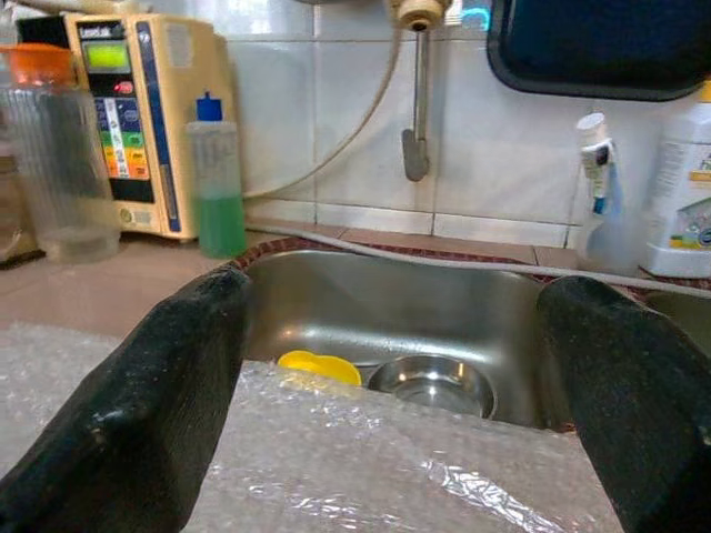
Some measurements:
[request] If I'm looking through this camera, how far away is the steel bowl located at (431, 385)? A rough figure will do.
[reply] Approximately 590 millimetres.
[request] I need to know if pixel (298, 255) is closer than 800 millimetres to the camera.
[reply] yes
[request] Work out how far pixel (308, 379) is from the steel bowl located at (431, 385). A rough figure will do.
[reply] Straight line: 315 millimetres.
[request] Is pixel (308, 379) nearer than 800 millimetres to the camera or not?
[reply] yes
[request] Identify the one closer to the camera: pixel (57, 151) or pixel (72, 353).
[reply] Pixel (72, 353) is the nearer one.
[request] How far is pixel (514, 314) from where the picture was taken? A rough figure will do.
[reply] 582 millimetres from the camera.
